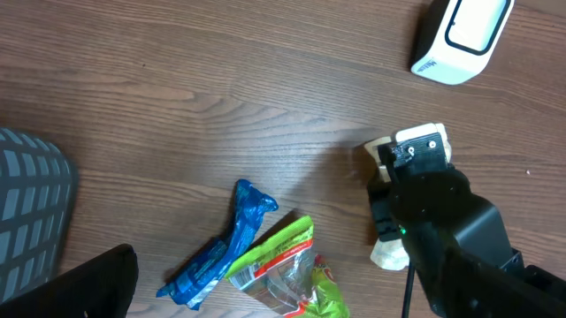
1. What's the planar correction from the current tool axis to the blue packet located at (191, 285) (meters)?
0.111 m left, 0.214 m down
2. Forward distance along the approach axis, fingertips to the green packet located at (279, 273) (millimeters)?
180 mm
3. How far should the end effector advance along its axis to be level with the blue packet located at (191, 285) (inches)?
6.7 in
